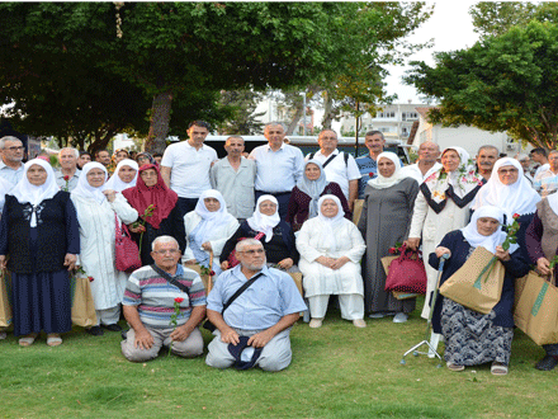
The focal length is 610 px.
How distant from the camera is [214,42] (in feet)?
47.3

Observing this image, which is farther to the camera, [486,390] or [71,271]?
[71,271]

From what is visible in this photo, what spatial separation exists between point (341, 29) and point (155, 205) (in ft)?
39.2

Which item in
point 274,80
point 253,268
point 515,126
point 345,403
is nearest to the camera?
point 345,403

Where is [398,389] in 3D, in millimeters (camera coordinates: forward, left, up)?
(4423, -870, -1301)

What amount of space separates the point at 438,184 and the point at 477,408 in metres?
2.61

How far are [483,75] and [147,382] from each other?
23131mm

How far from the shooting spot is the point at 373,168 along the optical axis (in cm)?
769

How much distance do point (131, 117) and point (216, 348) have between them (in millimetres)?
21462

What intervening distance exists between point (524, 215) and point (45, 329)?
4.45 metres

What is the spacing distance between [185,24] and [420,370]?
1117cm

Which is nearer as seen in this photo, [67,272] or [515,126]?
[67,272]

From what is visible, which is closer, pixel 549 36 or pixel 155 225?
pixel 155 225

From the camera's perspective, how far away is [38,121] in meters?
24.0

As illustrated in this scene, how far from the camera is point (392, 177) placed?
261 inches

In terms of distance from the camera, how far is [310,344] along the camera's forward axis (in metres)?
5.67

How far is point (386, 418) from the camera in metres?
3.83

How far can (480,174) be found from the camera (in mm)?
6038

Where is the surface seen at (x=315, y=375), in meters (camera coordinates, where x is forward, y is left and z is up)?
(4.79, -0.28, -1.29)

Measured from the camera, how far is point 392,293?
657cm

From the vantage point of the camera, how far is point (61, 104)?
918 inches

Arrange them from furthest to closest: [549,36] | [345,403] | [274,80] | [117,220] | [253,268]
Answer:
[549,36]
[274,80]
[117,220]
[253,268]
[345,403]

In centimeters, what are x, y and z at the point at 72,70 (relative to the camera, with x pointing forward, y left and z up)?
(1943, 647, 436)
